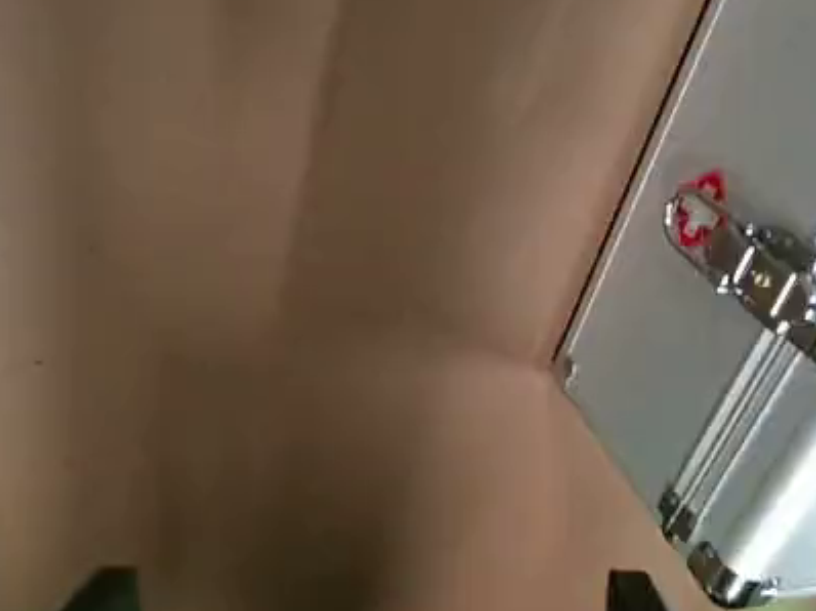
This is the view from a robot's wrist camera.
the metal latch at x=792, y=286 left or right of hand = right
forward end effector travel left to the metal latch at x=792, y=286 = 12.5 cm
